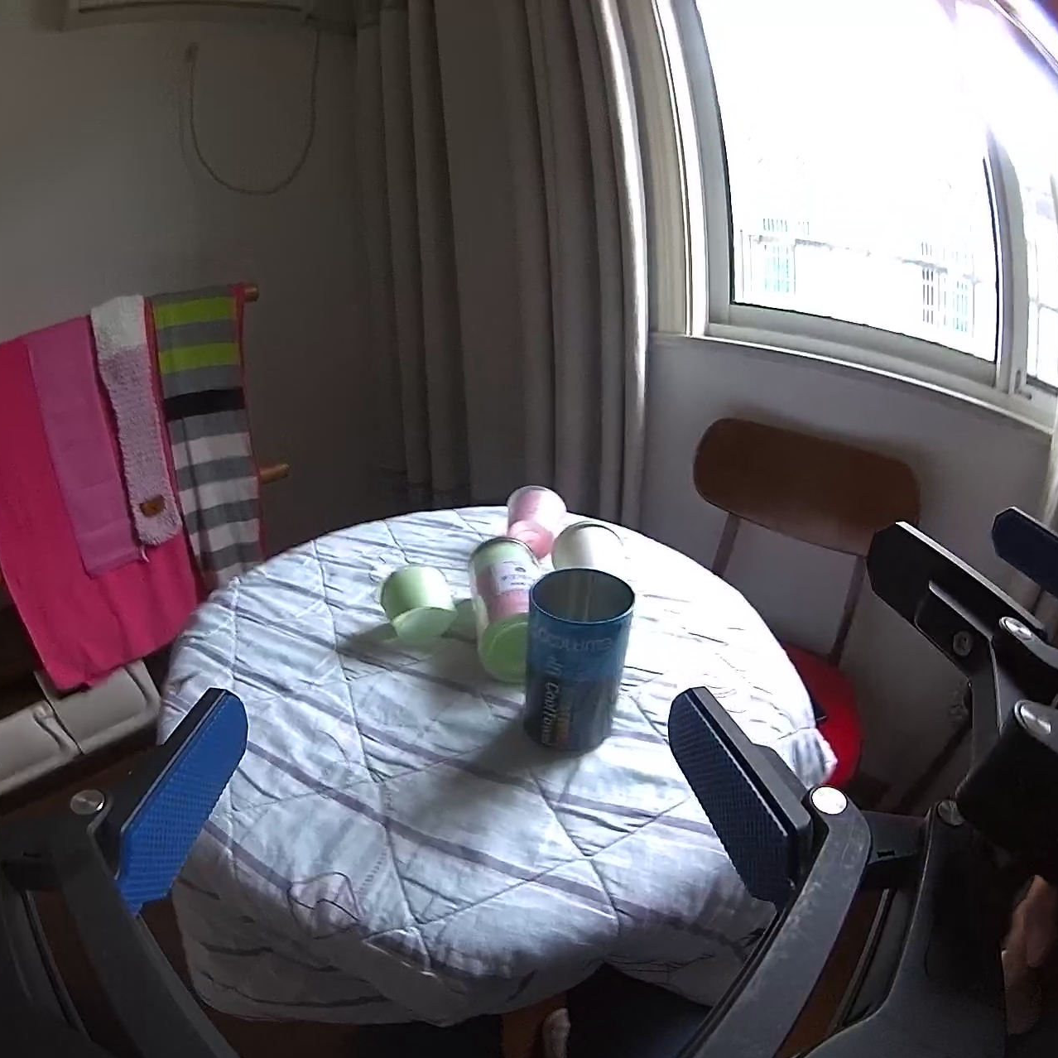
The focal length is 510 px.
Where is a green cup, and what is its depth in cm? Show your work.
Location: (416, 599)
Endpoints: (401, 568), (436, 636)
Span in pixels = sqrt((436 - 401)^2 + (636 - 568)^2) = 76 px
Physical span ≈ 6.5 cm
Distance = focal length * physical span / span in pixels = 510 * 6.5 / 76 = 43.6 cm
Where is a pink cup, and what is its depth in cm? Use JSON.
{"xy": [536, 513], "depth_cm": 54.6}
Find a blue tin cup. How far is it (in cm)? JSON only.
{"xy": [573, 708], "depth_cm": 29.5}
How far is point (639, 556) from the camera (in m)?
0.547
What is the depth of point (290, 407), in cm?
146.6
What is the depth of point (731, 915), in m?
0.204
